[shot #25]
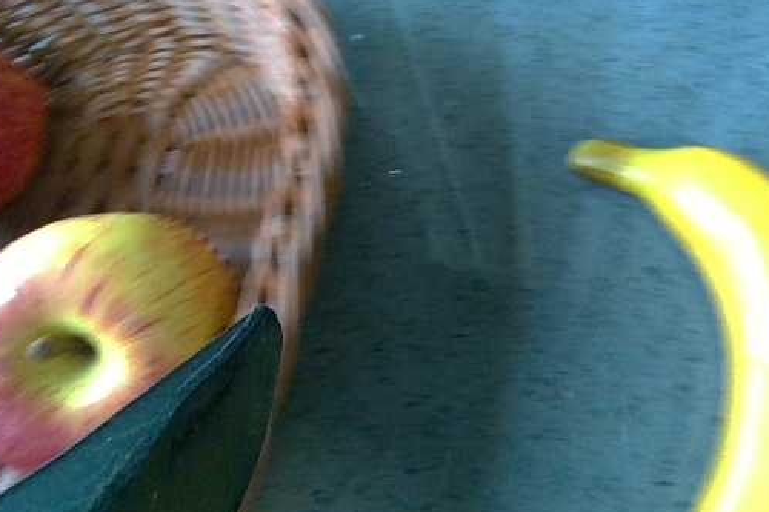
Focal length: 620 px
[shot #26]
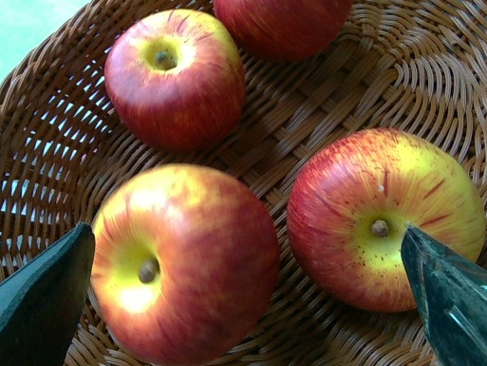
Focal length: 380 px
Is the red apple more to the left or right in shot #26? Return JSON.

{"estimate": "right"}

